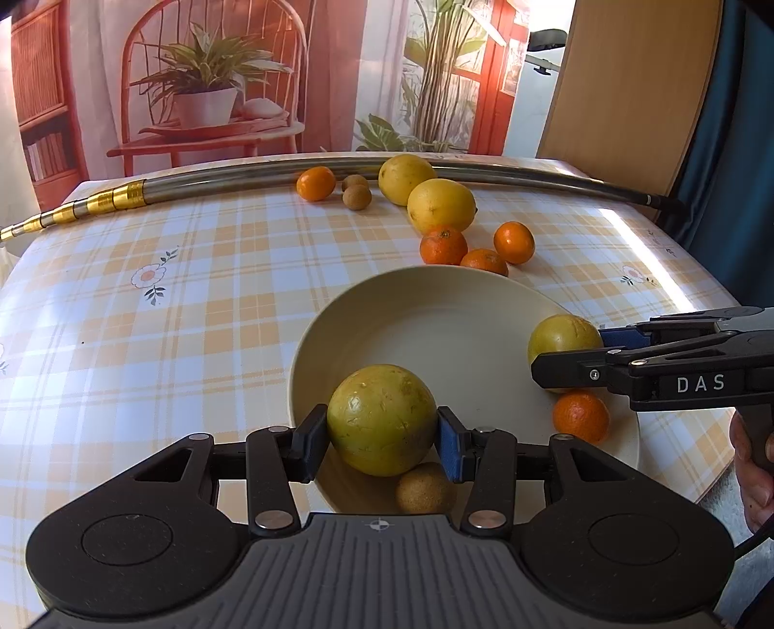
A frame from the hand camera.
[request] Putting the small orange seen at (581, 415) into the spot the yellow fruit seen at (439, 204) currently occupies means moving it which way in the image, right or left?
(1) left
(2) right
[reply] (1) left
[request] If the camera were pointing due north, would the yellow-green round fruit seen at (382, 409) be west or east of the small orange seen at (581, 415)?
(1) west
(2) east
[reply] (1) west
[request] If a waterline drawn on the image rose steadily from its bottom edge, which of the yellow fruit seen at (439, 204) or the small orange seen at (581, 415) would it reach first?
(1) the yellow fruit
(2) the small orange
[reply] (2) the small orange
